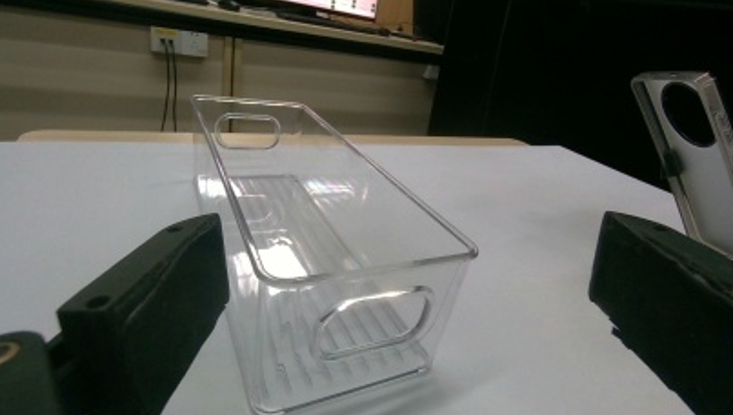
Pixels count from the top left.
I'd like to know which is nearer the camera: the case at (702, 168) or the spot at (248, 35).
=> The case at (702, 168)
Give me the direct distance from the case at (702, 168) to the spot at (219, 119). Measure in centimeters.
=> 38.2 cm
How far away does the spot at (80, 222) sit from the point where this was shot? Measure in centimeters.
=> 26.3 cm
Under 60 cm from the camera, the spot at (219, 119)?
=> Yep
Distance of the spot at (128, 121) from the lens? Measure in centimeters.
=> 132.2 cm
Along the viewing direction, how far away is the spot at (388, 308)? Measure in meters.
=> 0.224 m
